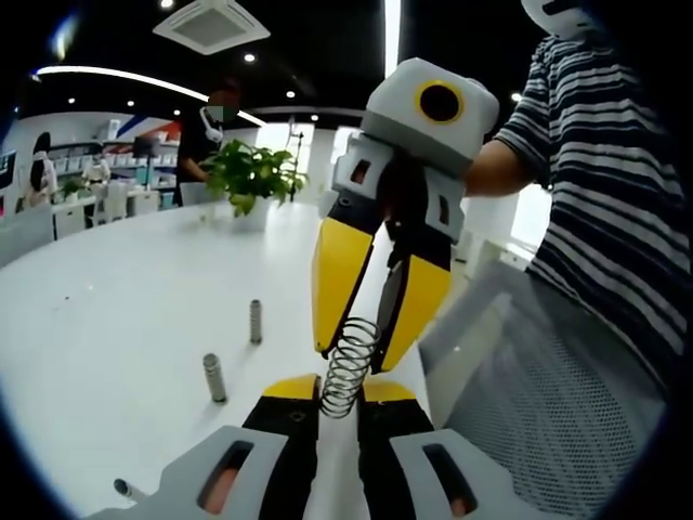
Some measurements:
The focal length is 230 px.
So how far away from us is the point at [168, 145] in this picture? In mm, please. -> 3108 millimeters
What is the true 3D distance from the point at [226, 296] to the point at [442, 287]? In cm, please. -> 35.1 centimeters
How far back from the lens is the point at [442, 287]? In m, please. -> 0.086 meters
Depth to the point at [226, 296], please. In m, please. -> 0.346 meters
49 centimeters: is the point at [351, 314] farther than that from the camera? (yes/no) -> no
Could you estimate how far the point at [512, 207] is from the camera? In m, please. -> 3.023 meters
